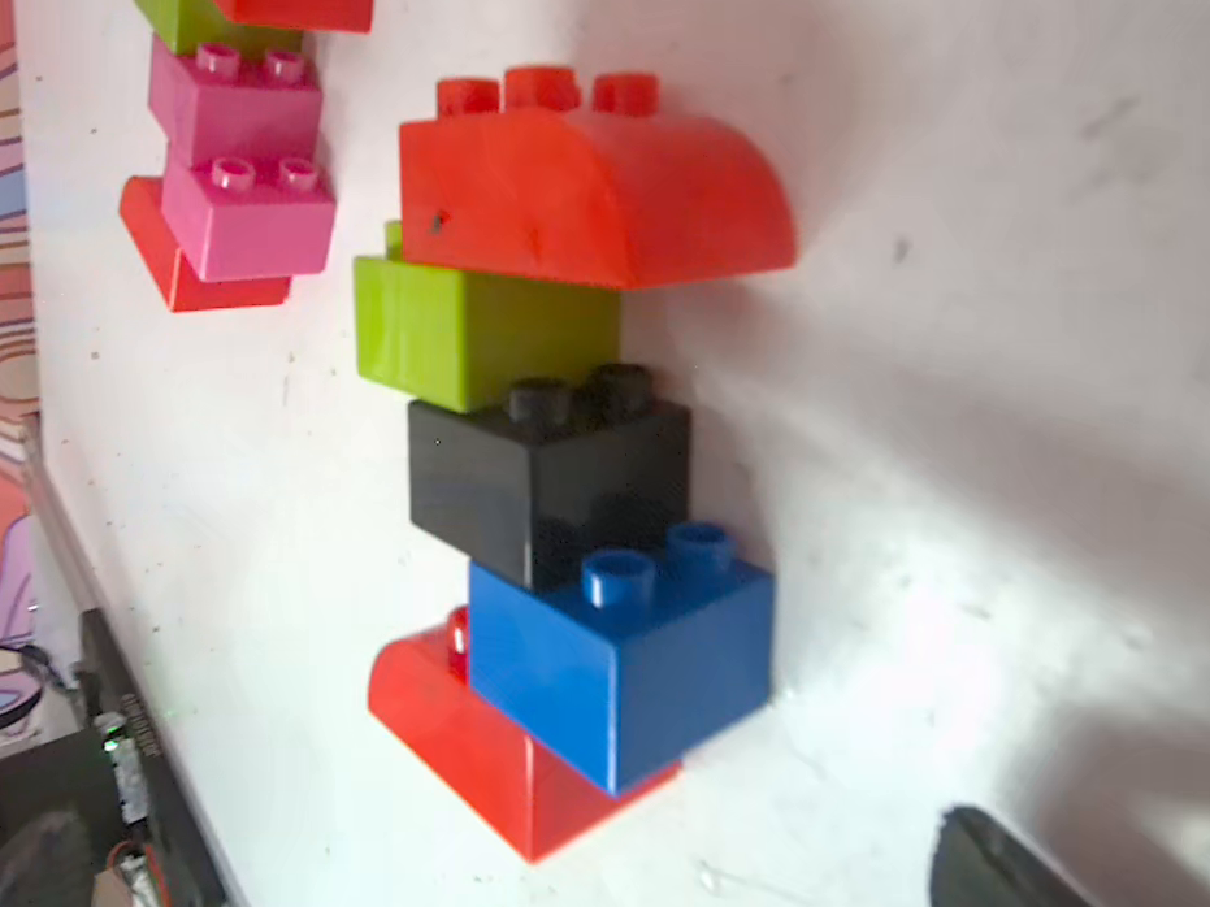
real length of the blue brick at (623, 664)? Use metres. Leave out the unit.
0.044
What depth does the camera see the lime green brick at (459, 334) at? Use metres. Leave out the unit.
0.130
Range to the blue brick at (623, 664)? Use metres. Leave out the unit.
0.112
